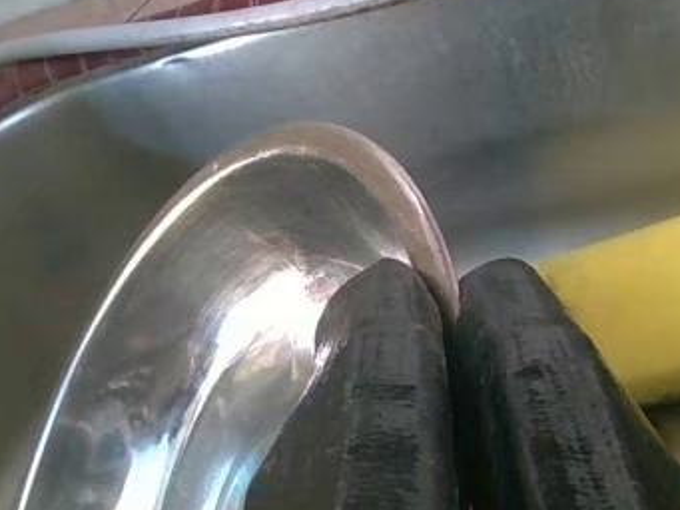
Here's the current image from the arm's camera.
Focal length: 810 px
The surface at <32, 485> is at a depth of 0.191 m.
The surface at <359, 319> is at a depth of 0.082 m.
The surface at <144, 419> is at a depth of 0.199 m.
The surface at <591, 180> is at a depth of 0.298 m.
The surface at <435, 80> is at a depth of 0.287 m.
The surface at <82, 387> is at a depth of 0.195 m.
